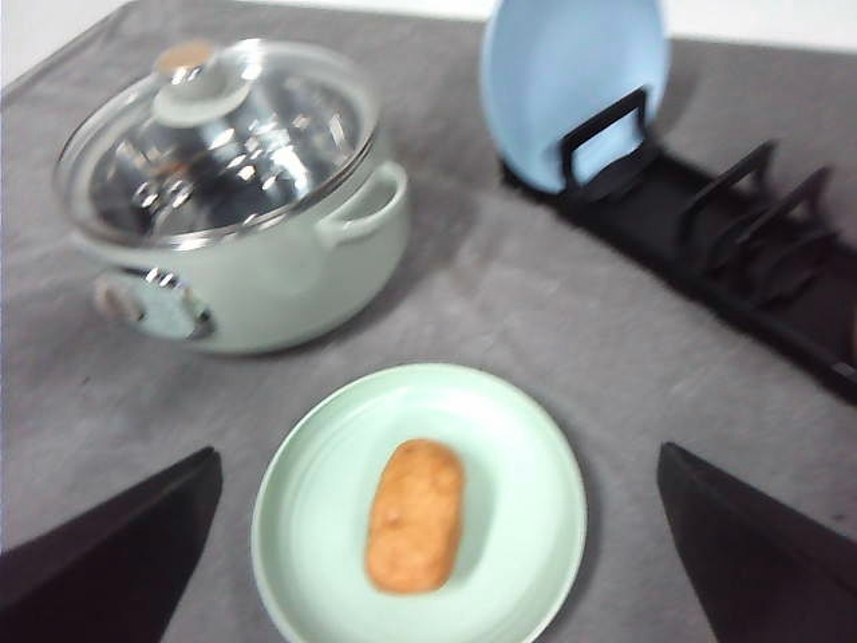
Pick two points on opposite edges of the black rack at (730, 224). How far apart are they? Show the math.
Real size ≈ 12.7 cm
Edge pixels: (676, 288), (770, 142)
Size in pixels = √((770 − 676)² + (288 − 142)²) = 174 px
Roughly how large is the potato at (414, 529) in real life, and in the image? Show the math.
Real size ≈ 8.5 cm
Edge pixels: (407, 592), (425, 440)
Size in pixels = √((425 − 407)² + (592 − 440)²) = 153 px
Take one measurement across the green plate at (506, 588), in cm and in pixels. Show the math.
Real size ≈ 20.1 cm
Edge pixels: (256, 503), (584, 503)
Size in pixels = 584 − 256 = 328 px
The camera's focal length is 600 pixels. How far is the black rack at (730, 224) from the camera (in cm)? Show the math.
Distance from the camera = focal length × real size ÷ size in pixels = 600 × 12.7 ÷ 174 = 43.8 cm
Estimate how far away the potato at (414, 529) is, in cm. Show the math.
Distance from the camera = focal length × real size ÷ size in pixels = 600 × 8.5 ÷ 153 = 33.3 cm
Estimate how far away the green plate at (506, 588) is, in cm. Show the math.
Distance from the camera = focal length × real size ÷ size in pixels = 600 × 20.1 ÷ 328 = 36.8 cm
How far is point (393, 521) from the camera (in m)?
0.331
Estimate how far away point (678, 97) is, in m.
0.628
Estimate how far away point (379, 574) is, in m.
0.324
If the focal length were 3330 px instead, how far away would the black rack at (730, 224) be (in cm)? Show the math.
Distance from the camera = focal length × real size ÷ size in pixels = 3330 × 12.7 ÷ 174 = 243.1 cm
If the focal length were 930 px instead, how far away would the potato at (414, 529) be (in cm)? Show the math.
Distance from the camera = focal length × real size ÷ size in pixels = 930 × 8.5 ÷ 153 = 51.7 cm
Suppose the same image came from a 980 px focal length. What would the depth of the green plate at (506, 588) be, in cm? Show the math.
Distance from the camera = focal length × real size ÷ size in pixels = 980 × 20.1 ÷ 328 = 60.1 cm
